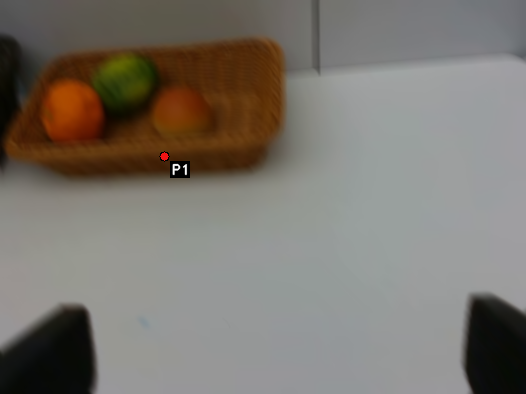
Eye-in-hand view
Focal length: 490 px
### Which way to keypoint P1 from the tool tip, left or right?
left

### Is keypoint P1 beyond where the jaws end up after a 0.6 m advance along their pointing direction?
no

